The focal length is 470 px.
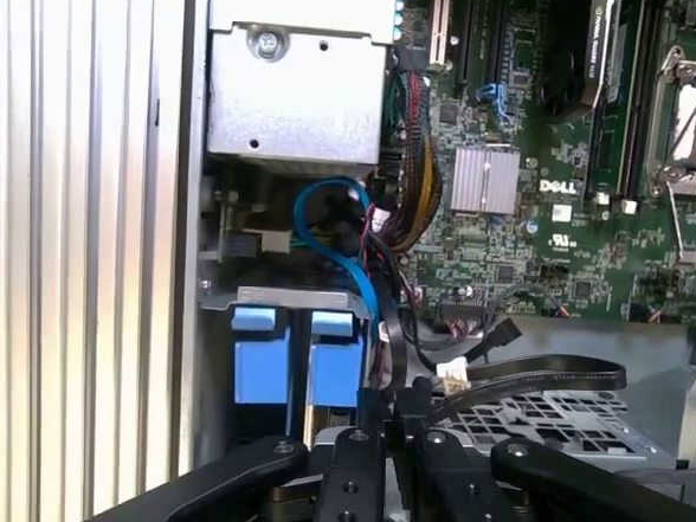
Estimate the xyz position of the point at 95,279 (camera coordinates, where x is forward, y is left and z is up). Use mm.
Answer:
(333, 180, -14)

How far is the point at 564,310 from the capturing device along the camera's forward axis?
0.323 m

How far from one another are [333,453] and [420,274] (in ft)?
0.743

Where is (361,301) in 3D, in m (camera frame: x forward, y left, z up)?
(0.220, -0.006, -0.019)

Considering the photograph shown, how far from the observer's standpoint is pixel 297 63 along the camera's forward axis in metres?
0.167

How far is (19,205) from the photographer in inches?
12.76

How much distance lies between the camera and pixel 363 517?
0.260 ft

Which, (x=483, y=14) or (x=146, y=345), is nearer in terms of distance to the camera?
(x=483, y=14)

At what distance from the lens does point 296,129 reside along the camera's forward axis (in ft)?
0.556

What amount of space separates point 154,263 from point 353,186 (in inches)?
7.01

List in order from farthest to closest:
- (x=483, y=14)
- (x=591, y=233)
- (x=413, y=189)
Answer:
(x=591, y=233) > (x=483, y=14) > (x=413, y=189)

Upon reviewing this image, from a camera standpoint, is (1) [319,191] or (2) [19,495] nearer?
(1) [319,191]

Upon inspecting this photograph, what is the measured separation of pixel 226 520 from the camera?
9.5 centimetres

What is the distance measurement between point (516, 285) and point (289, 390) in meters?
0.192

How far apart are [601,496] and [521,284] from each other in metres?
0.248

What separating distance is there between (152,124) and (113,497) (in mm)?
279

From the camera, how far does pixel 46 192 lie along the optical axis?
32.4 cm

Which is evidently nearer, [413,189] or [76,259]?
[413,189]

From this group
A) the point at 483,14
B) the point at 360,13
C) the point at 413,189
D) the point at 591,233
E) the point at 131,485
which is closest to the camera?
the point at 360,13

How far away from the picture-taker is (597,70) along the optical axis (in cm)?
24.2

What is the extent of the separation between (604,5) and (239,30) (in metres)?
0.193

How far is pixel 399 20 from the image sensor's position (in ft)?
0.970

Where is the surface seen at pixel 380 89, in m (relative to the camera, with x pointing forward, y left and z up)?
(0.170, -0.012, 0.062)
